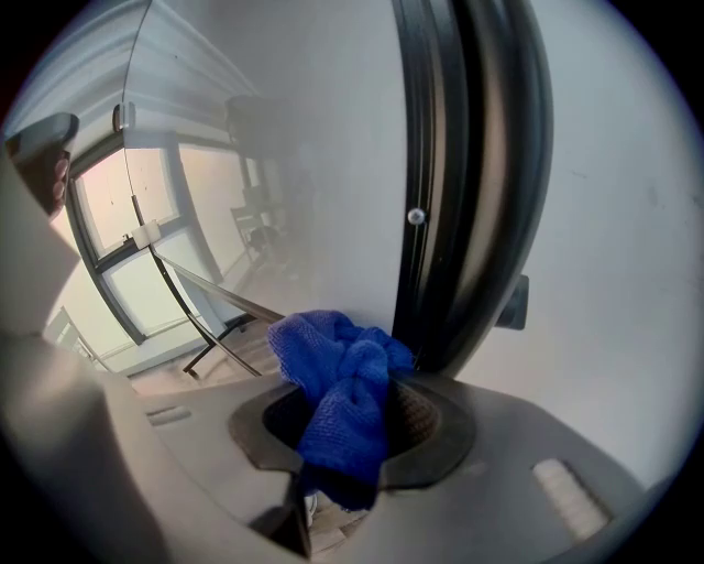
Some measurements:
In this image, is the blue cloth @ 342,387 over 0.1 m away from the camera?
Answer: no
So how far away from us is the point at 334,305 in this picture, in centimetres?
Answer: 10.8 cm
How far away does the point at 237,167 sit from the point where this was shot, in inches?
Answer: 3.7 in
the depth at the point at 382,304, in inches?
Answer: 3.6 in
